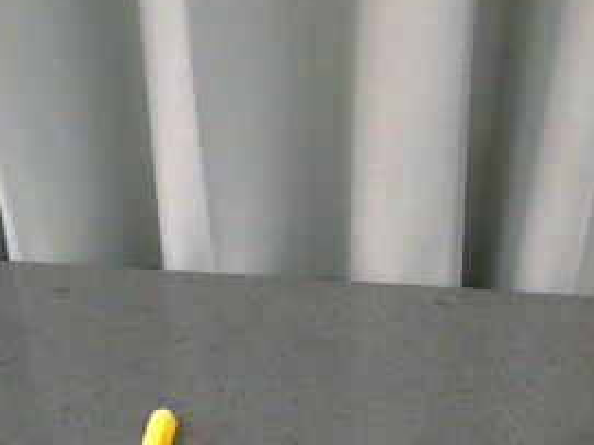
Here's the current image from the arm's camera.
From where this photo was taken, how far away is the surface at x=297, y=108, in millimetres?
640 millimetres
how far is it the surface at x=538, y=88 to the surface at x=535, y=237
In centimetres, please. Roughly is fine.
11 centimetres
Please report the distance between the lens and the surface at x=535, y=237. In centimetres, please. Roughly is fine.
65 centimetres
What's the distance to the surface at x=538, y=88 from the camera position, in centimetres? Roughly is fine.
61 centimetres
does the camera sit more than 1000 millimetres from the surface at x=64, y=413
no
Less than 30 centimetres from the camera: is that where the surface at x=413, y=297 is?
no
